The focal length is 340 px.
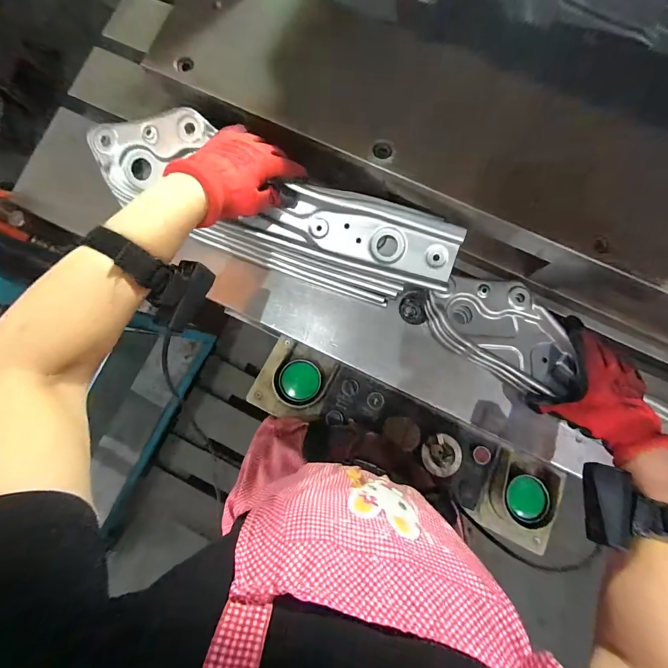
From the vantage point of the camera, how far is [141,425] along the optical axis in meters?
1.347

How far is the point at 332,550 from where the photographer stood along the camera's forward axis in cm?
21.5

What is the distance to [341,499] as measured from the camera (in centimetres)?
27.0

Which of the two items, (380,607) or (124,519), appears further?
(124,519)

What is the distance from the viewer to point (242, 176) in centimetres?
32.0

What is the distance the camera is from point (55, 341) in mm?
248

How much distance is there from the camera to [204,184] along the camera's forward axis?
30.0 centimetres

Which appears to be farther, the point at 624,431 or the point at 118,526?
the point at 118,526

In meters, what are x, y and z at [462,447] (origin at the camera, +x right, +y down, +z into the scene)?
(0.224, 0.198, 0.588)

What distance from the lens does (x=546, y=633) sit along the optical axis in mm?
394

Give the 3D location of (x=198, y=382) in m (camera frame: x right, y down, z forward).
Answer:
(-0.575, 0.206, 1.430)

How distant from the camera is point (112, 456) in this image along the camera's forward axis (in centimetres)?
129.8

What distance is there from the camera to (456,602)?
207mm

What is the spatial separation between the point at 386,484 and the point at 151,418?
1309mm

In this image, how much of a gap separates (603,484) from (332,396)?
0.382m

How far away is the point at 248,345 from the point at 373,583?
136.7 cm

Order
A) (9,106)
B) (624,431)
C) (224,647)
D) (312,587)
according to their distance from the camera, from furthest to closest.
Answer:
(9,106) > (624,431) > (312,587) > (224,647)

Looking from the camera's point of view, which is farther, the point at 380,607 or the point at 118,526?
the point at 118,526

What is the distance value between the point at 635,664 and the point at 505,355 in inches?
11.62

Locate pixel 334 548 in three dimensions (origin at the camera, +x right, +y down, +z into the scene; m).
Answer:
(0.000, 0.137, 0.216)

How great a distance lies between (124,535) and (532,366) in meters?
1.614

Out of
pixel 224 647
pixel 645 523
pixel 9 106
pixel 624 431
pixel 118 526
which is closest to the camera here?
pixel 224 647

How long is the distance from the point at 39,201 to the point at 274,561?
60.7 centimetres
